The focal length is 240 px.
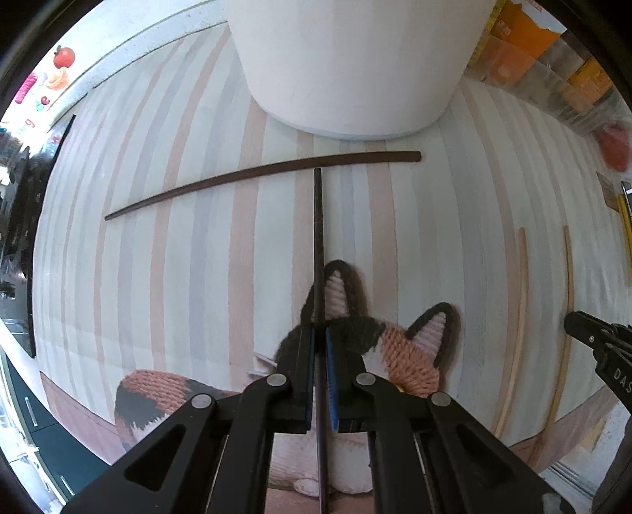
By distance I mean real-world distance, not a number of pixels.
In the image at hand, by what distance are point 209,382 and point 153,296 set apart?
0.219ft

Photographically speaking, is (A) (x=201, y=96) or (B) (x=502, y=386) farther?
(A) (x=201, y=96)

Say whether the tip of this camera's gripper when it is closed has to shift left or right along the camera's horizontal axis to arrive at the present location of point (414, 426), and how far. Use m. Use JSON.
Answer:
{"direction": "right", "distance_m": 0.029}

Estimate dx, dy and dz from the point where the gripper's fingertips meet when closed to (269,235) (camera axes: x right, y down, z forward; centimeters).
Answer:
(-2.7, -5.3, 0.1)

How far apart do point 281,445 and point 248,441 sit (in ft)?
0.317

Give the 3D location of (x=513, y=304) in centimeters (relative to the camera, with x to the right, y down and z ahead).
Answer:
(13.0, 2.5, 12.2)

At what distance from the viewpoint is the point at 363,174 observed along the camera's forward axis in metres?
0.133

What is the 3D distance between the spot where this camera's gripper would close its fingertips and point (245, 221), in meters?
0.074

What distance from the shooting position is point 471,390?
0.384ft

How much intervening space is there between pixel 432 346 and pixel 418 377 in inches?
0.80

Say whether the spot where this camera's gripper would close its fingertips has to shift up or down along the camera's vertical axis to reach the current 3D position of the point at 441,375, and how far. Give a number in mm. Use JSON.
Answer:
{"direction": "down", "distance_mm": 28}

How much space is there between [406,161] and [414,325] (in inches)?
3.86

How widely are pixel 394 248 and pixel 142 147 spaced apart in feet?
0.700

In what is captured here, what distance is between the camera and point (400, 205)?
5.14 inches

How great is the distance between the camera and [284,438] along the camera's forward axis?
0.116 meters

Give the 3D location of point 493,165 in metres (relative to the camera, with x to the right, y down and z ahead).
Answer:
(0.129, -0.074, 0.131)

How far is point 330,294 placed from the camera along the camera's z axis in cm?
12.5

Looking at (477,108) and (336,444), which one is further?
(477,108)

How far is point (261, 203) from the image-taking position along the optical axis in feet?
0.440

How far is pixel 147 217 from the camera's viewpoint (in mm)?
138

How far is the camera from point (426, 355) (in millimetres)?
120

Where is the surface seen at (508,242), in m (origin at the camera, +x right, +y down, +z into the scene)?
(0.128, -0.017, 0.125)

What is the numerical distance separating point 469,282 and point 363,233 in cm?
7.2

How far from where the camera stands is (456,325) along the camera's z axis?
122 mm
